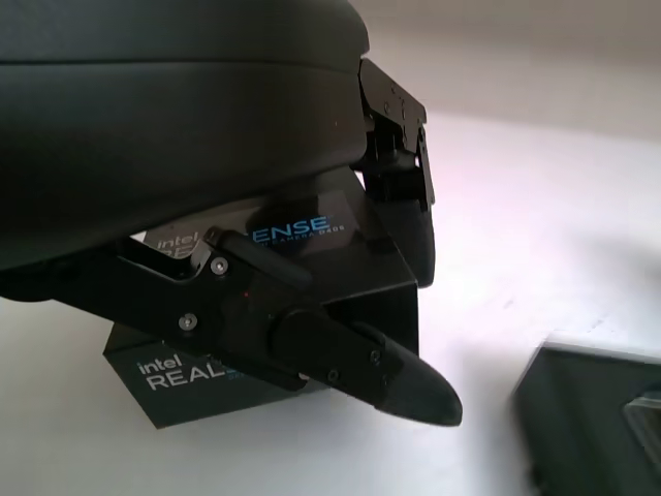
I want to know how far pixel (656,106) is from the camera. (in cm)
41.3 cm
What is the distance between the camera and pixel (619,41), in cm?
38.7 cm
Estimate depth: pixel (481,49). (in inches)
15.1 in
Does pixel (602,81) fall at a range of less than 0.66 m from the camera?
Yes
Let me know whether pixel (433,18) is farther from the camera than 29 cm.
Yes
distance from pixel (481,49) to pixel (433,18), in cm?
5.6 cm
